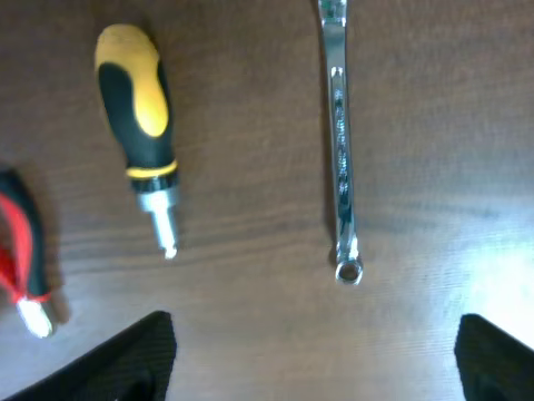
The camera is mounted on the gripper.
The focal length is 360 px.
Give me the in-plane correction for aiming the gripper at the screwdriver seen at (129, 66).
8.1 centimeters to the left, 5.9 centimeters up
Need the left-right offset of the red-and-black pliers wrt the fingertips.
18.3 centimeters to the left
With 5.7 centimeters more along my pointing direction, would I still be short of the screwdriver? (Y/N)
Y
I'd like the distance from the camera to the red-and-black pliers.
21.9 centimeters
